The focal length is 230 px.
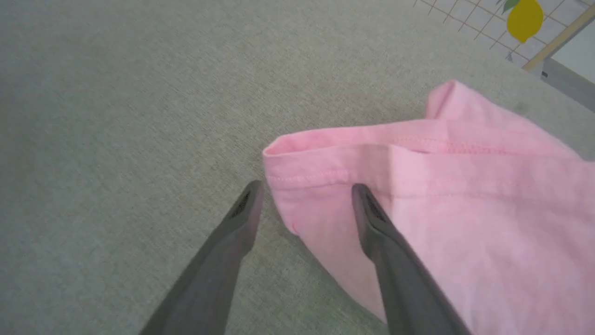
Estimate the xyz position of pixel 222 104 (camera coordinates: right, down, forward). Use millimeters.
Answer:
(-56, -46, 169)

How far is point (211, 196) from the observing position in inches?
5.62

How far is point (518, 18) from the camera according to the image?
52.0cm

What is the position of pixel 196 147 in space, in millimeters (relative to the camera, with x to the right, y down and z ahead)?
(-68, -13, 155)

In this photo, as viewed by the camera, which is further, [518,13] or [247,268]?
[518,13]

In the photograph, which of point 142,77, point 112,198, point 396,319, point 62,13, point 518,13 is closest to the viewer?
point 396,319

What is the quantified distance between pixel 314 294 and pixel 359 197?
0.213 ft

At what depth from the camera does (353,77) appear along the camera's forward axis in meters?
0.189

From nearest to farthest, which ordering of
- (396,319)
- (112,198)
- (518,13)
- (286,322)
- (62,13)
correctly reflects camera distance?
(396,319) → (286,322) → (112,198) → (62,13) → (518,13)

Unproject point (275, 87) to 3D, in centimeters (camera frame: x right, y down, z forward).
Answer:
(-1.7, -6.2, 17.9)

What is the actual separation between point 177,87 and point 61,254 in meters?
0.130

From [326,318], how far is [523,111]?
0.753 ft

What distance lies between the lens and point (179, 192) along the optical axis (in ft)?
0.469

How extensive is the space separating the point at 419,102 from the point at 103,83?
248 mm

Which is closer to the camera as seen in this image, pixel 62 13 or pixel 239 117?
pixel 239 117

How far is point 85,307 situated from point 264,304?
0.324ft

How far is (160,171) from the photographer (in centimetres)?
14.7

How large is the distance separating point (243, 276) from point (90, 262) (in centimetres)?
9.0

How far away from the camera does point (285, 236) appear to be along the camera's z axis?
13.6 cm

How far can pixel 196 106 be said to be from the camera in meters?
0.168

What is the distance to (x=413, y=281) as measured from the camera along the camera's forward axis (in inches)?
2.44

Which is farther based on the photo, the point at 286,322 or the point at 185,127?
the point at 185,127

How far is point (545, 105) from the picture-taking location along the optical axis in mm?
199
